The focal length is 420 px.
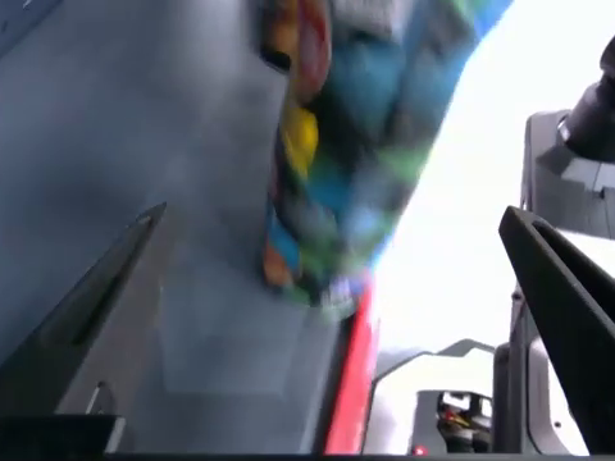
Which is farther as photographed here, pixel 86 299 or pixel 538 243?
pixel 538 243

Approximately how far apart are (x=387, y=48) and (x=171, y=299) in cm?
17.2

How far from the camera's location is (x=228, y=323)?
221mm

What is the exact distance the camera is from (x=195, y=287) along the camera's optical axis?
0.230m

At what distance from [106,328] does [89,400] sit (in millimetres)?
14

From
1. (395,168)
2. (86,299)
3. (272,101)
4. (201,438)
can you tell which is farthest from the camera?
(272,101)

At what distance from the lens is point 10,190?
250 millimetres

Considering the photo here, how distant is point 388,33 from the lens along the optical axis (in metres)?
0.105

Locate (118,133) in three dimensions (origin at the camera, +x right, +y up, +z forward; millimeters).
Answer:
(-126, 64, 281)

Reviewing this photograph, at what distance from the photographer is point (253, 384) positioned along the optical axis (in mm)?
205

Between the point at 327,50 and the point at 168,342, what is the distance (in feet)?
0.538

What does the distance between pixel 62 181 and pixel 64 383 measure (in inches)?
8.87

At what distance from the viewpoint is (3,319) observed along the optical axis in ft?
0.692

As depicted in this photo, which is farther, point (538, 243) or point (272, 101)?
point (272, 101)

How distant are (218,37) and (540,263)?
31.8 centimetres

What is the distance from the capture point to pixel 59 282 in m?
0.224

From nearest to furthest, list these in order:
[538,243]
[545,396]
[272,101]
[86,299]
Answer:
[86,299], [538,243], [272,101], [545,396]

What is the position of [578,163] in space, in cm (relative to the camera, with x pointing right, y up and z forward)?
(33.5, 8.3, 51.6)

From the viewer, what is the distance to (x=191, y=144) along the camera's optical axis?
0.281 meters

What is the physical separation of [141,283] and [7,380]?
0.034m

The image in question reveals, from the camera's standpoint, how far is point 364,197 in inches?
5.65

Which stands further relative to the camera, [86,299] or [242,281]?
[242,281]

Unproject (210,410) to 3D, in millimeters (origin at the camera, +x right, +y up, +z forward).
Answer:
(-46, -86, 198)
